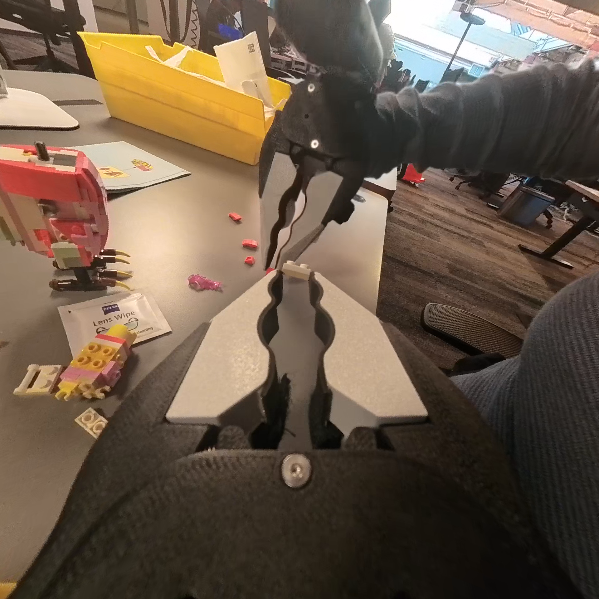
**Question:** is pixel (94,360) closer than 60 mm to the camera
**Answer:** No

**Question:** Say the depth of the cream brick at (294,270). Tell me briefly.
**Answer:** Maybe 144 mm.

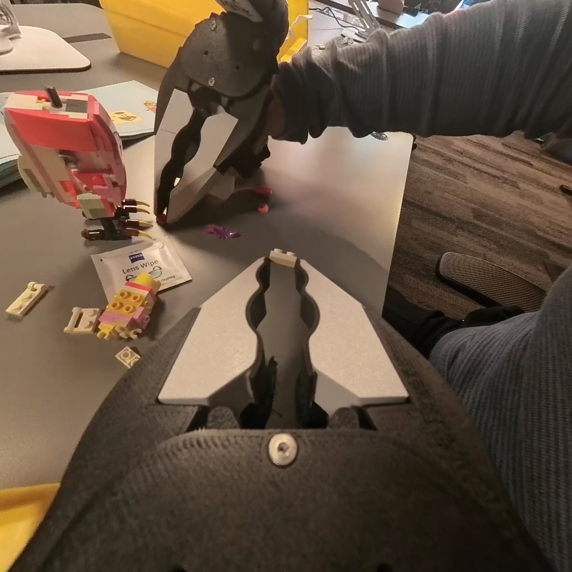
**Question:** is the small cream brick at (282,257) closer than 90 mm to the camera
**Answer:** No

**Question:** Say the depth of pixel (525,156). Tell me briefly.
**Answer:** Maybe 2608 mm.

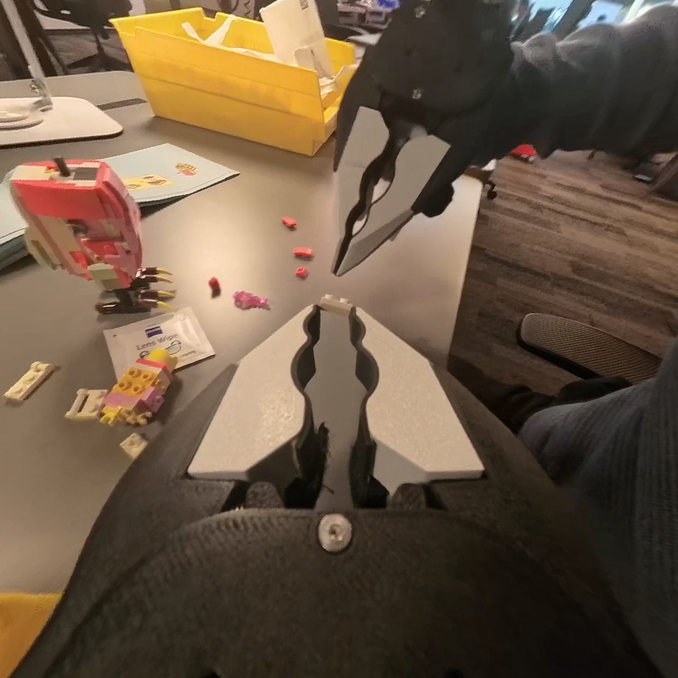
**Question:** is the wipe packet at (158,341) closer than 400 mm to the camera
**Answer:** Yes

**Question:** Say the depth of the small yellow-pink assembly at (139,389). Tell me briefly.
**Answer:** Maybe 152 mm.

